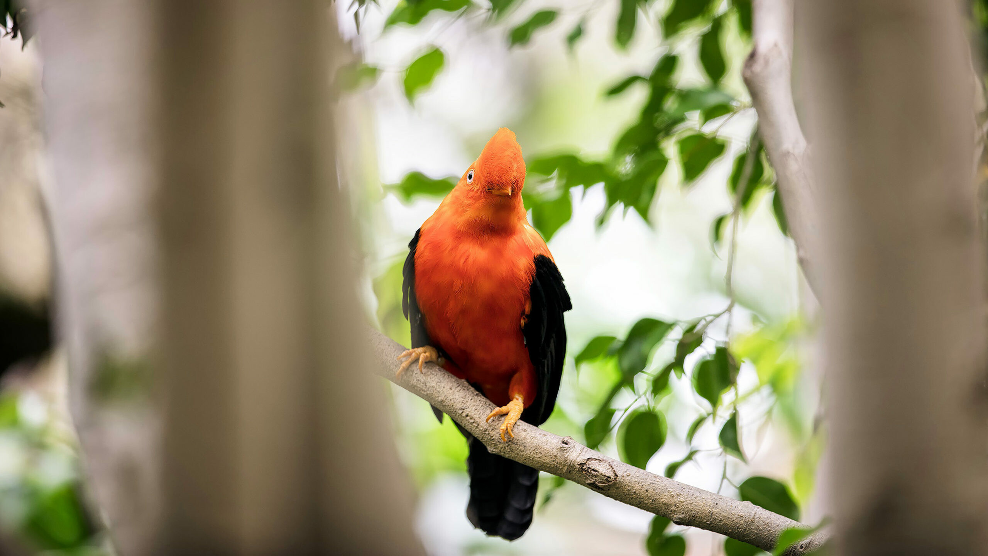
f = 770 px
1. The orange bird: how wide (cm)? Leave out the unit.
11.6
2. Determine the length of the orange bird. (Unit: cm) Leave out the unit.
29.0
